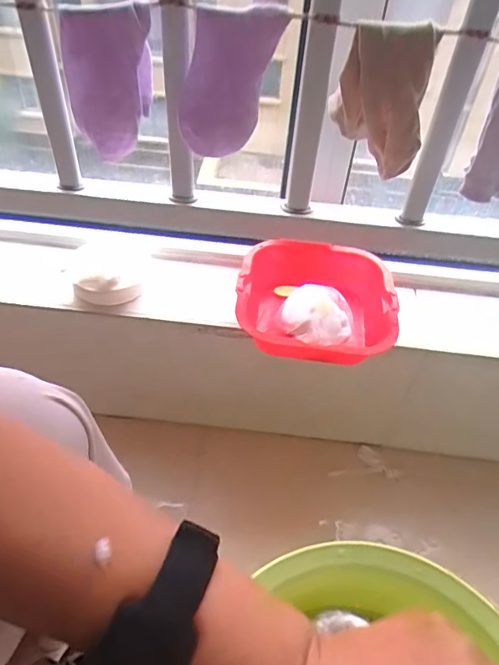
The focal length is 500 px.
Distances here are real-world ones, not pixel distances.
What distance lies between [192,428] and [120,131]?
453mm

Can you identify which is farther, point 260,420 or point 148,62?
point 260,420

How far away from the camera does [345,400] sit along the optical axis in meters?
0.703

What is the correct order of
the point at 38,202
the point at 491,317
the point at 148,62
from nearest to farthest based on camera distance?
1. the point at 148,62
2. the point at 38,202
3. the point at 491,317

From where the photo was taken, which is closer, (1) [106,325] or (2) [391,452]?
(1) [106,325]

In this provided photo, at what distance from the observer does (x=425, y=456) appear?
75.0 centimetres

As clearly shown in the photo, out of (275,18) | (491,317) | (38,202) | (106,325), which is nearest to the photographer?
(275,18)

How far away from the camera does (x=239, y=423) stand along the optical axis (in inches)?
29.86

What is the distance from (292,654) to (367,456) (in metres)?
0.562

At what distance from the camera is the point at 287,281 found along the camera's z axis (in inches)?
25.94

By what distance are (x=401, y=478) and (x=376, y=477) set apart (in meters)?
0.037

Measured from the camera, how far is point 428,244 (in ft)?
1.860

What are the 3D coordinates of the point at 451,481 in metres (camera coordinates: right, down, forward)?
(0.300, 0.221, 0.737)

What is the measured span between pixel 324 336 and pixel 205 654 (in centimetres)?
40.2

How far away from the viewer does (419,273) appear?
2.210ft

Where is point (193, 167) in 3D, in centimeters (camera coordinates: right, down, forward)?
(-5.8, -17.1, 51.8)

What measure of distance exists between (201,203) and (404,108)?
8.72 inches

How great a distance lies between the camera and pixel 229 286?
2.322 ft

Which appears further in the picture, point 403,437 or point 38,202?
point 403,437

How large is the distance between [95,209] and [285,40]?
0.262 metres

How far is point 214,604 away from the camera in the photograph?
0.708ft

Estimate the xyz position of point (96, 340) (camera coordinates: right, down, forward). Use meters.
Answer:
(-0.203, 0.011, 0.660)

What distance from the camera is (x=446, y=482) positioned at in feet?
2.416
